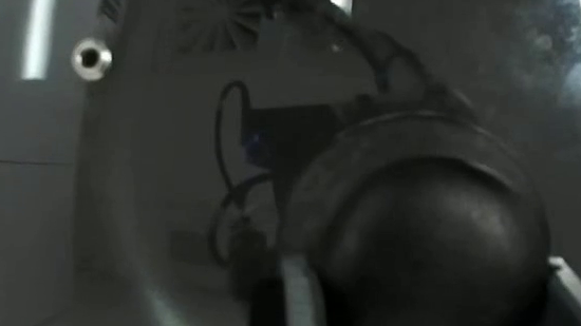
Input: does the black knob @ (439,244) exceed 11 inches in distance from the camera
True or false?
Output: False
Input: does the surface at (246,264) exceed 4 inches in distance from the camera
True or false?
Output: True
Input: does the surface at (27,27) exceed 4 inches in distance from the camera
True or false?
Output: True
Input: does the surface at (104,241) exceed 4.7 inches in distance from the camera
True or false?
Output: True
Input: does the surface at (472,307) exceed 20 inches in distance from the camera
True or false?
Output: False
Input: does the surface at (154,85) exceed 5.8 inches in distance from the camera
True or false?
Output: True
